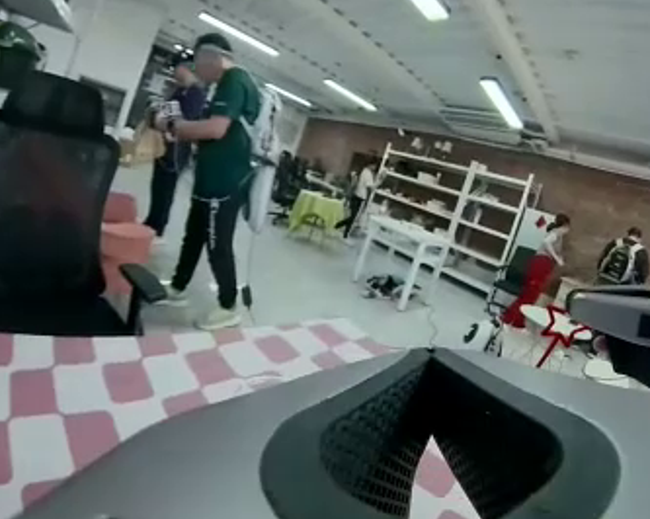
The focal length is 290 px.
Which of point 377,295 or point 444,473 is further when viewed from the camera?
point 377,295

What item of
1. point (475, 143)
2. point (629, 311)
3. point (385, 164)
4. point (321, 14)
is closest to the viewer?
point (629, 311)

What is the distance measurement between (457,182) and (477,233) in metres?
0.923

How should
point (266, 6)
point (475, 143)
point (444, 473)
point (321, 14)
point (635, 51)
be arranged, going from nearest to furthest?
point (444, 473) → point (635, 51) → point (321, 14) → point (266, 6) → point (475, 143)

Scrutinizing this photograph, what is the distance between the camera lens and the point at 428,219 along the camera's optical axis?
4.734m

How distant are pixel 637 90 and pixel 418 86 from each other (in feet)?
10.014

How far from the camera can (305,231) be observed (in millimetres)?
4856

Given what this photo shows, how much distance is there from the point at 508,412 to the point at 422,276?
4417 millimetres

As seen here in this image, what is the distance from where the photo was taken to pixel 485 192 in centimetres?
410.6

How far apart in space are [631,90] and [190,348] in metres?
3.604

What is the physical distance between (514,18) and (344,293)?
10.064ft

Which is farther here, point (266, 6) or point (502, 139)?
point (502, 139)

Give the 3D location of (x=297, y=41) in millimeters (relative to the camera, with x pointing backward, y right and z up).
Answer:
(-4083, -656, 3391)

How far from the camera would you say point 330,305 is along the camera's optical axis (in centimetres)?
278.7

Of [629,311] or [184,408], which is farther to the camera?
[184,408]

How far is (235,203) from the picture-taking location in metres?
1.682

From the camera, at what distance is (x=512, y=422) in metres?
0.063

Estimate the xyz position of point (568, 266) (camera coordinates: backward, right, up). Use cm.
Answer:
(-327.8, 340.2, -24.0)

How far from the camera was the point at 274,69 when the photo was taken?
5405 millimetres

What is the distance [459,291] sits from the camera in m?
4.099

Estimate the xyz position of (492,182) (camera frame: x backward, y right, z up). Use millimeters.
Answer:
(-4016, 2609, 1188)

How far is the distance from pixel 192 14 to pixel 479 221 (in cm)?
599.6

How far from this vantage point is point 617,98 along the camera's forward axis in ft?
5.556
